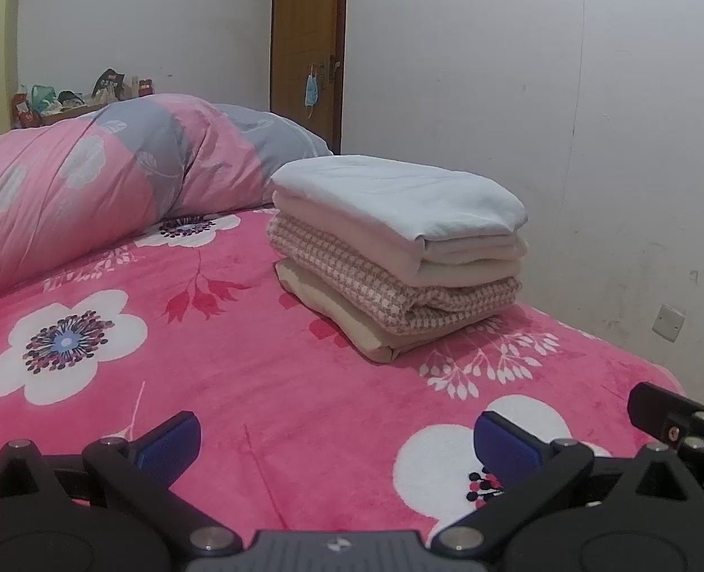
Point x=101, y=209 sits 65.6 cm from the camera.
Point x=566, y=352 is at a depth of 49.0 cm.
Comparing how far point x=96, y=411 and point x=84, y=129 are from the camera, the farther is point x=84, y=129.
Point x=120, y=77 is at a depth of 194.9 cm.
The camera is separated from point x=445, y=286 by 46.5 cm.
